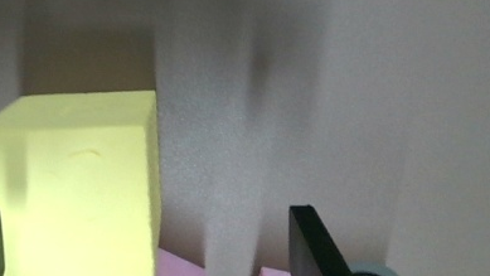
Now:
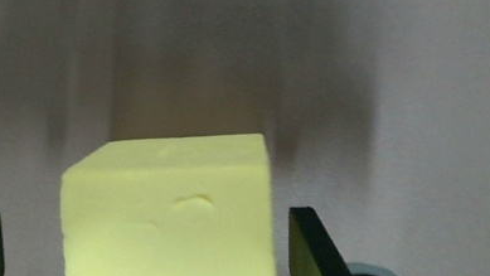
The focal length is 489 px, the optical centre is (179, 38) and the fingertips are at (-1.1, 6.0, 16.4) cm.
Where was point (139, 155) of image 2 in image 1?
[43, 113]
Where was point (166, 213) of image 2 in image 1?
[62, 165]
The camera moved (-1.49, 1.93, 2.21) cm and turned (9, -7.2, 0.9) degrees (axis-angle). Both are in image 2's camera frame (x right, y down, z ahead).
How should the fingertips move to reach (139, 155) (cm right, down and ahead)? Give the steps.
Same point in image 1: (43, 113)
Lens distortion: small
Without the rotation = (43, 113) rotated by (-9, 7.2, -0.9) degrees = (105, 193)
Parallax in y = 193 − 155 = 38 px
Pixels from centre = 193 − 38 = 155 px
Depth = (focal length × move down − pixels from centre × move ahead) ÷ parallax = (489 × 1.93 − 155 × 2.21) ÷ 38 = (943.77 − 342.55) ÷ 38 = 601.22 ÷ 38 = 15.8 cm
Right of the camera = (x − centre x) × depth ÷ focal length = (139 − 179) × 15.8 ÷ 489 = -1.3 cm
Down from the camera = (y − centre y) × depth ÷ focal length = (155 − 38) × 15.8 ÷ 489 = 3.8 cm
Offset = (right, down, depth) − fingertips = (-1.3, 3.8, 15.8) − (-1.1, 6.0, 16.4) = (-0.2, -2.2, -0.6) cm
Is that point where the fingertips would close? no
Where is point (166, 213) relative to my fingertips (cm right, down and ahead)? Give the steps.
Same point in image 1: (62, 165)
Lens distortion: small
Without the rotation = (62, 165) rotated by (-9, 7.2, -0.9) degrees = (124, 249)
Parallax in x = 124 − 166 = -42 px
Pixels from centre = 124 − 179 = -55 px
Depth = (focal length × move right − pixels from centre × move ahead) ÷ parallax = (489 × (-1.49) − (-55) × 2.21) ÷ (-42) = (-728.61 − (-121.55)) ÷ (-42) = -607.06 ÷ (-42) = 14.5 cm
Right of the camera = (x − centre x) × depth ÷ focal length = (166 − 179) × 14.5 ÷ 489 = -0.4 cm
Down from the camera = (y − centre y) × depth ÷ focal length = (213 − 38) × 14.5 ÷ 489 = 5.2 cm
Offset = (right, down, depth) − fingertips = (-0.4, 5.2, 14.5) − (-1.1, 6.0, 16.4) = (0.7, -0.8, -1.9) cm
Is that point where the fingertips would close? yes
